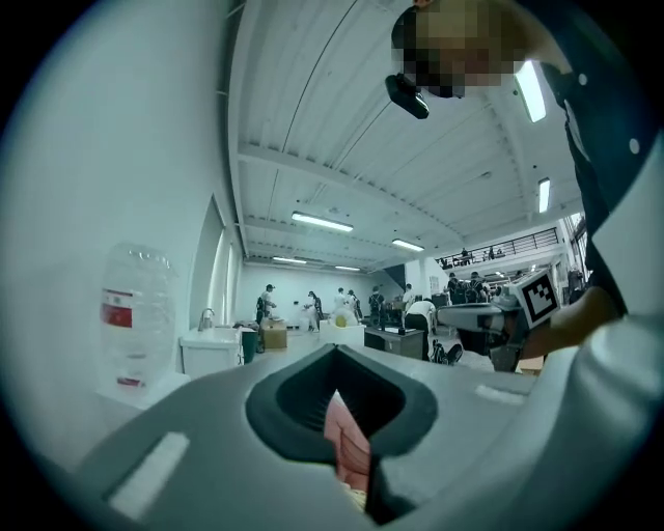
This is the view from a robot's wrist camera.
I'd like to know the distance between the point at (335, 205) and the point at (438, 147). Measure in m. 1.88
I'd like to know the distance between the point at (236, 182) and the point at (283, 226). Measure in m. 1.66
I'd like to know the distance between the point at (289, 295) and the point at (289, 229). Measure in m. 2.23
please estimate depth for the point at (335, 205)
Measure in m. 2.80
depth check: the point at (289, 295) vs the point at (438, 147), which is farther point at (289, 295)
Quick one: depth of the point at (289, 229)? Measure in m. 3.49
